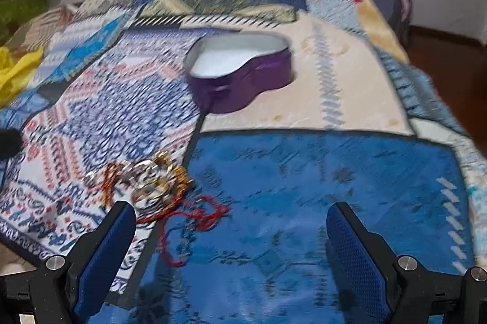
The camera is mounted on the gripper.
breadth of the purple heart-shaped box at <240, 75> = 0.093 m.
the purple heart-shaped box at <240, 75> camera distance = 0.215 m.
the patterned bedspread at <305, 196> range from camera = 0.155 m.
